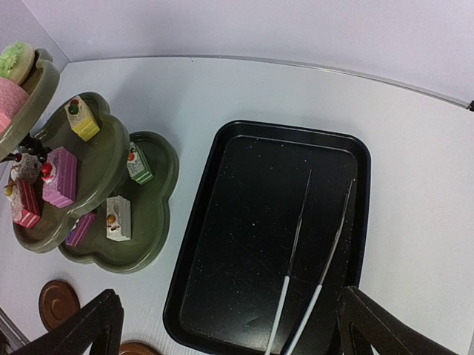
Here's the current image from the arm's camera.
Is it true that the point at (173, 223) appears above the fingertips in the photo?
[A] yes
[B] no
[A]
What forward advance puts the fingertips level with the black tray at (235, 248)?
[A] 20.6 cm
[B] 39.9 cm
[A]
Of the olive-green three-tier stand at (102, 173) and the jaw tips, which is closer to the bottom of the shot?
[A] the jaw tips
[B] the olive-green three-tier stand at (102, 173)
[A]
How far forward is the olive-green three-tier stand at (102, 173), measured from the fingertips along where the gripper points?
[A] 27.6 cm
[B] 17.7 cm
[B]
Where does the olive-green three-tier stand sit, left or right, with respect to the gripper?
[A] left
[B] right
[A]
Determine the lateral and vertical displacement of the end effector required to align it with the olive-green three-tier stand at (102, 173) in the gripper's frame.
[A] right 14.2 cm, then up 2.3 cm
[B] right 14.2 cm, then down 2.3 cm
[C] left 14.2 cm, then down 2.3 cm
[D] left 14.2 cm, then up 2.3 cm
[C]
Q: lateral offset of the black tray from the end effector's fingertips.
Right 0.9 cm.
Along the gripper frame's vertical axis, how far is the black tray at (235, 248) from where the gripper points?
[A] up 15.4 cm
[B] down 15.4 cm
[B]
